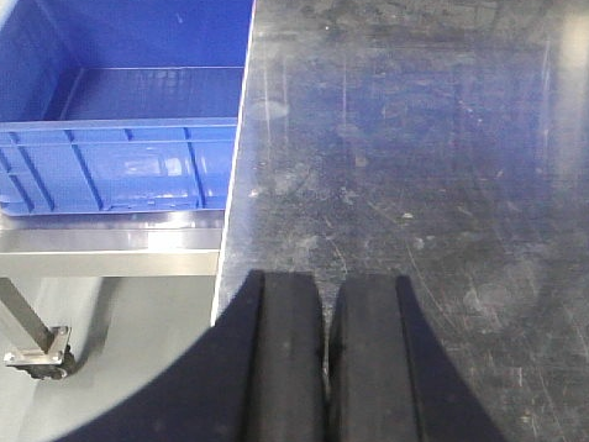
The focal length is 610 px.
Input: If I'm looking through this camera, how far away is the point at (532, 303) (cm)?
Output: 28.4 centimeters
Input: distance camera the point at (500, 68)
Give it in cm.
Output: 39.0 centimeters
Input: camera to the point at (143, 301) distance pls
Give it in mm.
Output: 1239 millimeters
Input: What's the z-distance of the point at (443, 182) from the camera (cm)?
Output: 33.3 centimeters
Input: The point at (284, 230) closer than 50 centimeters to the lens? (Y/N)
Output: Y
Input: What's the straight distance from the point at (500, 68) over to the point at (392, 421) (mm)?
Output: 353 millimeters
